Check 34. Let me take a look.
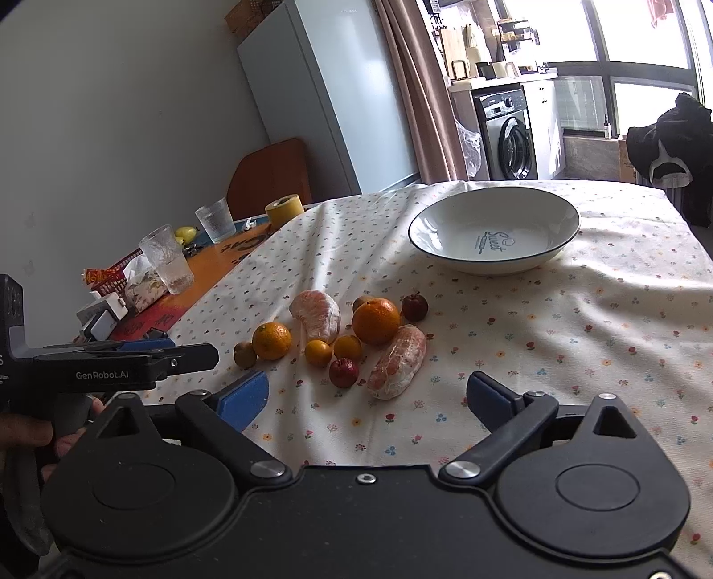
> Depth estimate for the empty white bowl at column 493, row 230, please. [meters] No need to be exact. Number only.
0.40
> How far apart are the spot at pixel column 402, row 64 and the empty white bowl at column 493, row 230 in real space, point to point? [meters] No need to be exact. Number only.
1.09
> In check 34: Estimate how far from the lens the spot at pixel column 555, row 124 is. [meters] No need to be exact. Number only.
2.05
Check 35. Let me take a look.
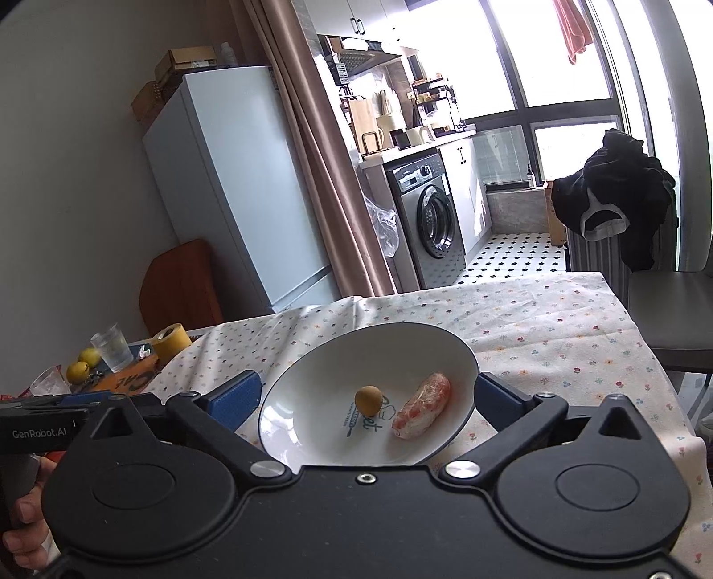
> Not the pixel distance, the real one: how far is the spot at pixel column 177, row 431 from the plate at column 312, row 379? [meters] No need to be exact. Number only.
0.28
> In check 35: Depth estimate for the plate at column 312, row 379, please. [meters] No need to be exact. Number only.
0.35
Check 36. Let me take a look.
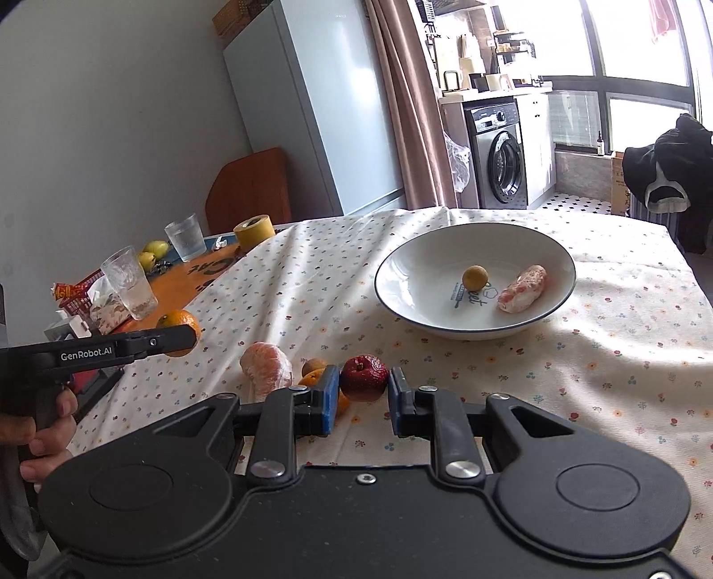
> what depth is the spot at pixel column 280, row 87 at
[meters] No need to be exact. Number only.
0.98
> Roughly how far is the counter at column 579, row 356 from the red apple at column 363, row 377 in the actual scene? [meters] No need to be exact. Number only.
0.21
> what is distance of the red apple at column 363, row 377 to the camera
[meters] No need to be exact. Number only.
0.13
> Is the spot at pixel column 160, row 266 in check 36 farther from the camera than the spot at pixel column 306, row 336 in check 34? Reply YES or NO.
YES
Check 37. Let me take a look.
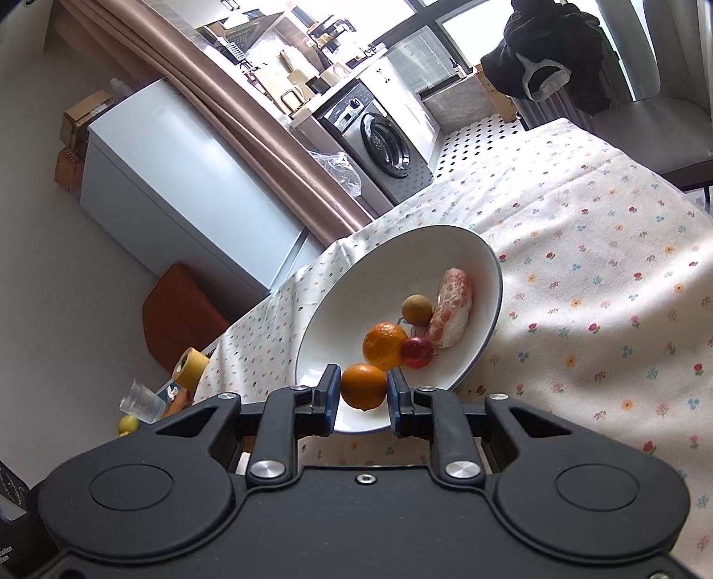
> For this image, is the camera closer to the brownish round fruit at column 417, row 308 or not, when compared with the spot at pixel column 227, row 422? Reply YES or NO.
NO
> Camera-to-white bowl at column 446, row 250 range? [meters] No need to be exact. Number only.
0.29
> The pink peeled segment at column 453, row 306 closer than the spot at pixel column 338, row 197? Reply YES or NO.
YES
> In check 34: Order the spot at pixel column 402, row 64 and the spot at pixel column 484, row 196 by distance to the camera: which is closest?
spot at pixel column 484, row 196
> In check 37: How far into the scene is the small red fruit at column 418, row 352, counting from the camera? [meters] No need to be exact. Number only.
0.25
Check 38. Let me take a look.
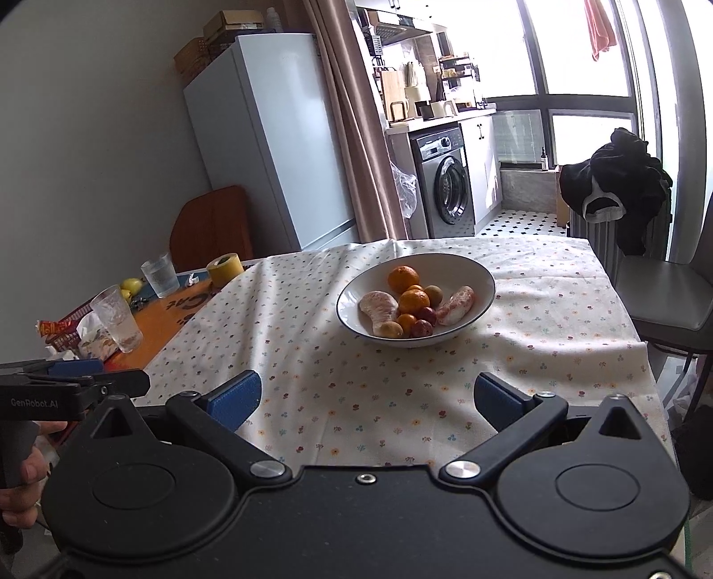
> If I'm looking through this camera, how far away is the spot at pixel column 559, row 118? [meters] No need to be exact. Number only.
2.07
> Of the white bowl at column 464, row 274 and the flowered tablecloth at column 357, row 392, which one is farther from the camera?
white bowl
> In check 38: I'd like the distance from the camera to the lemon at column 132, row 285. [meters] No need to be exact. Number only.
0.81
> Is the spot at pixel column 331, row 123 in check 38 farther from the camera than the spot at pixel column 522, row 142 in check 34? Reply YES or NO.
NO
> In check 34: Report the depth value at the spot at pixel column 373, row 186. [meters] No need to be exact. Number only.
1.20
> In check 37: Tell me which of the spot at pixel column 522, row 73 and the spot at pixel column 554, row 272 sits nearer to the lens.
spot at pixel column 554, row 272
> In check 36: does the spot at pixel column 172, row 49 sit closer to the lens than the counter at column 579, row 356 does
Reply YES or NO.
NO
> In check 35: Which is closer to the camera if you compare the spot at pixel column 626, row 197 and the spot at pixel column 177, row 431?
spot at pixel column 177, row 431
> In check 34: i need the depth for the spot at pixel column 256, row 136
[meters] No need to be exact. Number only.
1.36
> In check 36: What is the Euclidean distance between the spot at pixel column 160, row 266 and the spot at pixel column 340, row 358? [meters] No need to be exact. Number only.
0.69
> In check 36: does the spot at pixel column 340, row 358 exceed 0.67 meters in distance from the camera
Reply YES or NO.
NO
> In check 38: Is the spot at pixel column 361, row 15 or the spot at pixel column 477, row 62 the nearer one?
spot at pixel column 361, row 15
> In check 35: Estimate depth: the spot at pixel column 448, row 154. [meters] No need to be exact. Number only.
2.04
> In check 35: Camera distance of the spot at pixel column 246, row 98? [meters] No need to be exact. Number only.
0.97
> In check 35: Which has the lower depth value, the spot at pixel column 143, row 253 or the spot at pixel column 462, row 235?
spot at pixel column 143, row 253
